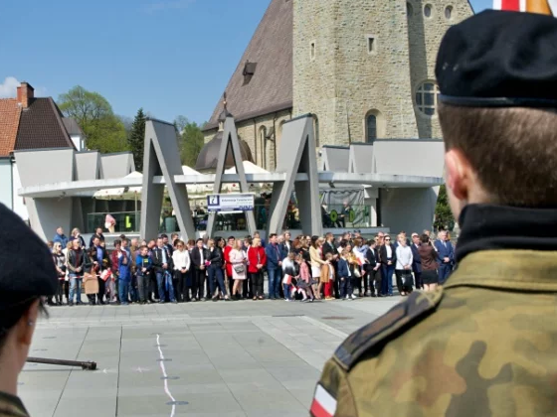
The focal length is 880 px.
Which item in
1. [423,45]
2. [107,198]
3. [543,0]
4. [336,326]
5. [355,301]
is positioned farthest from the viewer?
[423,45]

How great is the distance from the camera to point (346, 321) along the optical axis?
703 inches

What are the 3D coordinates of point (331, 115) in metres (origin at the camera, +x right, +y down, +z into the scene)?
(3.28, -5.75, 54.75)

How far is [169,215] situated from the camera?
3551 centimetres

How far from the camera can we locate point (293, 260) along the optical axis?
2402 centimetres

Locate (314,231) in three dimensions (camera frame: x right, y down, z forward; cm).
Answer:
(129, 84, 3153)

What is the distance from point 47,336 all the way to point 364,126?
134 feet

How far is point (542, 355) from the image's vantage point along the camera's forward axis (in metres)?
1.63

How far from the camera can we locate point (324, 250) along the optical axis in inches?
948

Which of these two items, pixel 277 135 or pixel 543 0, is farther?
pixel 277 135

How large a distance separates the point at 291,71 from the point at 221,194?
38807mm

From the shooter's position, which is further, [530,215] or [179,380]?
[179,380]

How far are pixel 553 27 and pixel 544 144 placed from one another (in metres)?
0.26

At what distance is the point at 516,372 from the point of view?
1.62 metres

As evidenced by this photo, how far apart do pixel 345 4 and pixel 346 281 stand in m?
33.2

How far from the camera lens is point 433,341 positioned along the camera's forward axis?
164 centimetres

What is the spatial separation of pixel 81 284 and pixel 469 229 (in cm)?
2249

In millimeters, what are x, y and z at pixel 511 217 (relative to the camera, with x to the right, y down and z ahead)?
(450, 18, 1734)

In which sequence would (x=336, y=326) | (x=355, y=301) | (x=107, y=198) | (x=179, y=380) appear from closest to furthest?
(x=179, y=380), (x=336, y=326), (x=355, y=301), (x=107, y=198)

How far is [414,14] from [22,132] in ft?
96.2

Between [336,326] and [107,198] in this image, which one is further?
[107,198]

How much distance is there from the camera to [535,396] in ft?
5.28

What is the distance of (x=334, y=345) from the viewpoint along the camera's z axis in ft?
45.4
